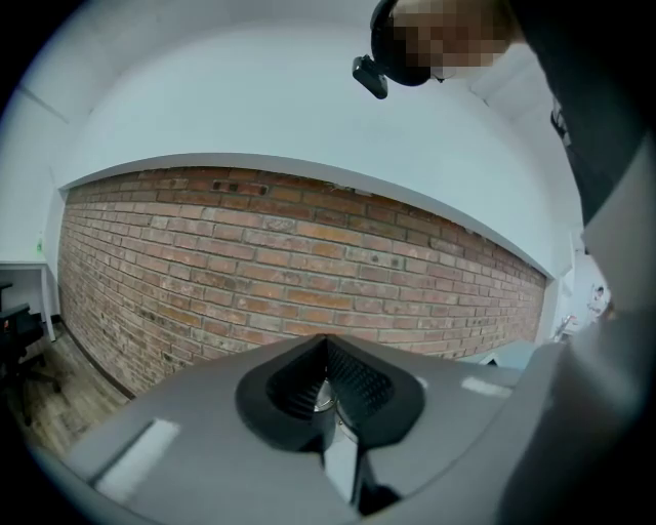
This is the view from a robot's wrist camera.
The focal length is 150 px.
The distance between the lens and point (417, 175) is 40.0cm.
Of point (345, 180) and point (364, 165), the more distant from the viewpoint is point (345, 180).
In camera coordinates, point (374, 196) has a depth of 52.9cm.
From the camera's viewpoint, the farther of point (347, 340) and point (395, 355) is point (347, 340).
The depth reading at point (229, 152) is 33.8cm.
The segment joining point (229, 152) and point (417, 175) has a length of 55.8cm.
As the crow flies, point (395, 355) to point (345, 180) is 47.6cm.
